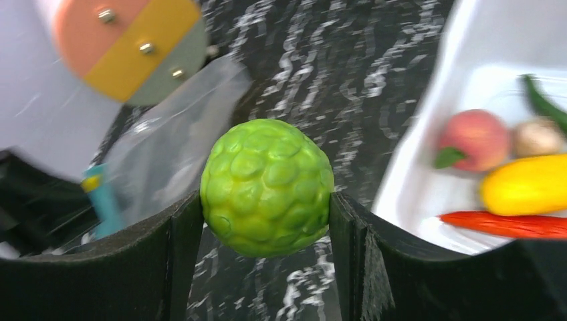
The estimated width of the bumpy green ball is 0.06 m.
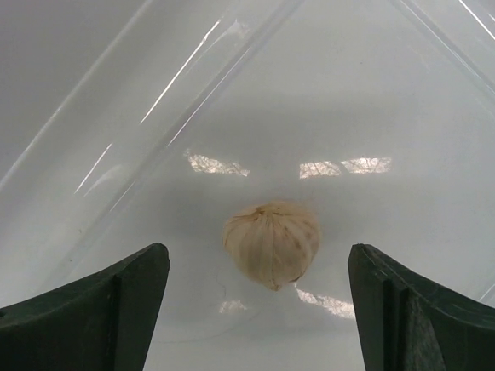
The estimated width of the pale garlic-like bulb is 0.04 m.
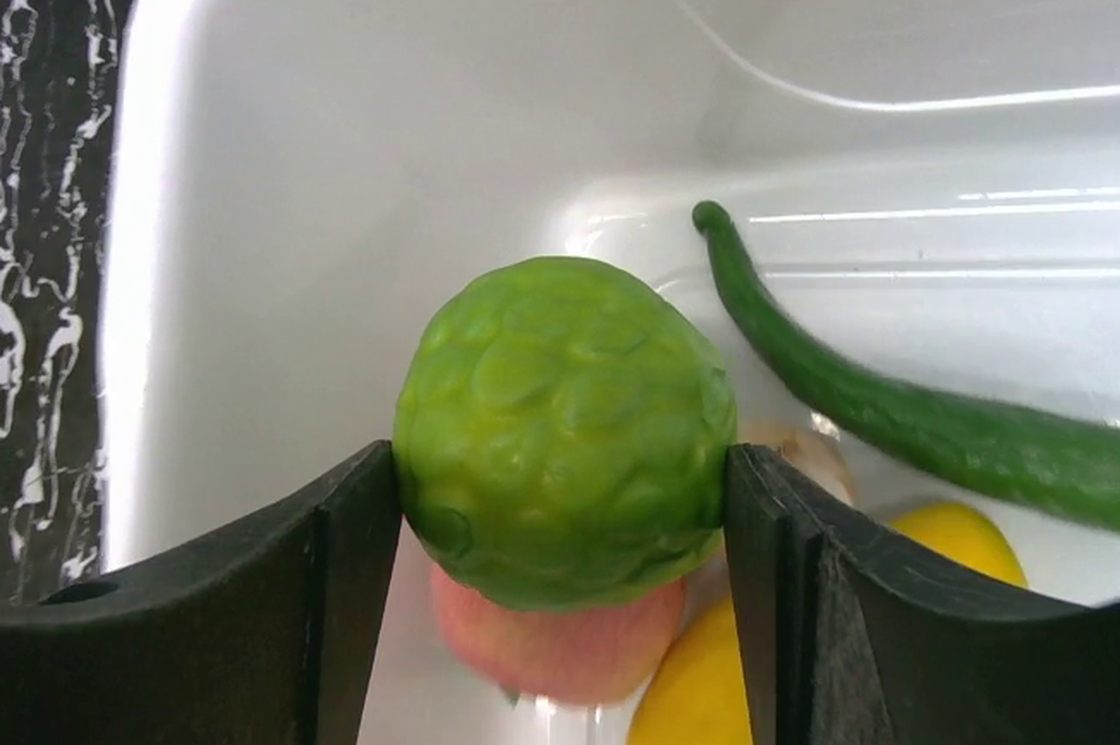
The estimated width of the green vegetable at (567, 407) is 0.06 m.
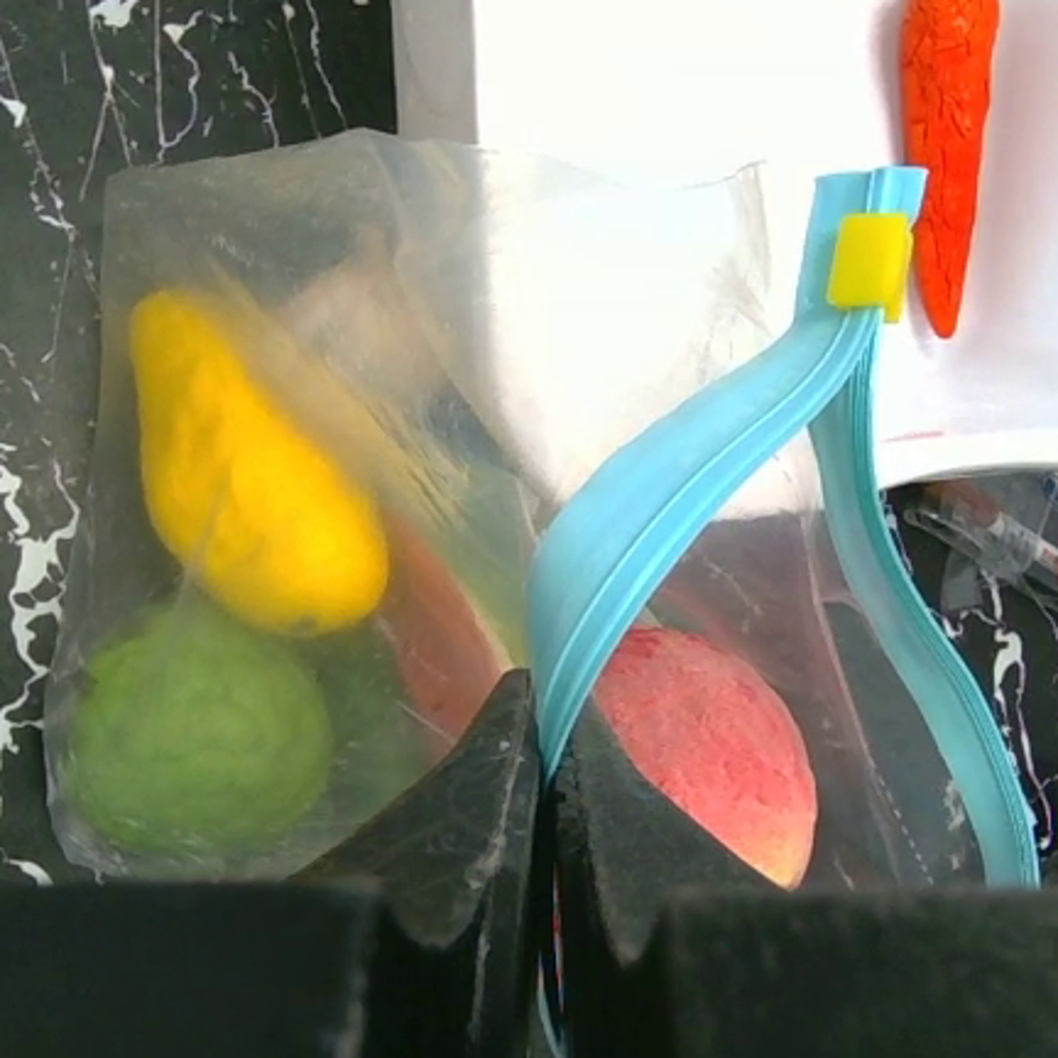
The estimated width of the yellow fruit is 0.05 m.
